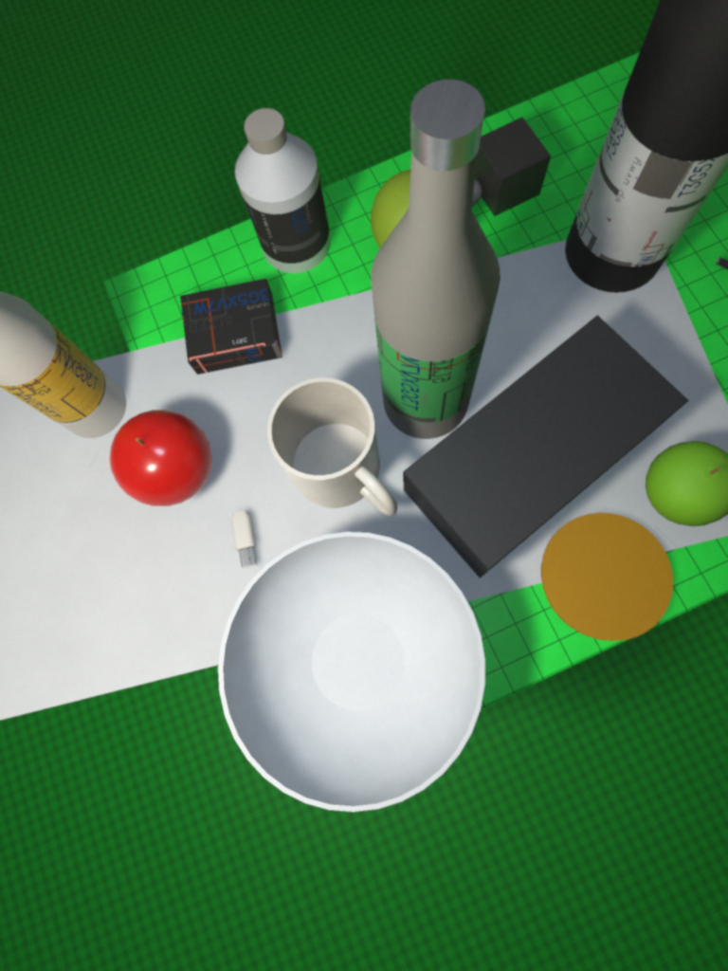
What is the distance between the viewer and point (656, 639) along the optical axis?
111.2 centimetres

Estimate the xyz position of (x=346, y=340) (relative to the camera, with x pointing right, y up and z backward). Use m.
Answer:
(-0.016, 0.133, -0.557)

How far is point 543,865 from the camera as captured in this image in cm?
103.3

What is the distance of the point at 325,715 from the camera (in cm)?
47.0

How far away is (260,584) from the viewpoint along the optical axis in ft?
1.455

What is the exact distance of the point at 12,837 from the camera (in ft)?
3.617

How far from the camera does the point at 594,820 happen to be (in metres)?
1.045

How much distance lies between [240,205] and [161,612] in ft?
3.909

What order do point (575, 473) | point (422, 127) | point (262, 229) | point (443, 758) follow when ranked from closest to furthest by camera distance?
point (422, 127)
point (443, 758)
point (575, 473)
point (262, 229)

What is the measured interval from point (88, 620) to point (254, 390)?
24.3 cm

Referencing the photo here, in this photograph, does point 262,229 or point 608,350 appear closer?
point 608,350

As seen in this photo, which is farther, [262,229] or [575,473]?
[262,229]

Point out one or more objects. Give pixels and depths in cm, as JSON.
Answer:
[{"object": "coaster", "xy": [607, 577], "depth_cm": 48.4}, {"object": "box", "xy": [230, 326], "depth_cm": 53.9}]

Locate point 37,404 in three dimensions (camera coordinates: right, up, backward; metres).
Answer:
(-0.254, 0.063, -0.473)

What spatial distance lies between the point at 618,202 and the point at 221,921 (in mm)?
1210

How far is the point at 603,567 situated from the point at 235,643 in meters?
0.292

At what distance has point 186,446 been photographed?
0.474 m

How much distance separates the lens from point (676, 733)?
107.0 centimetres
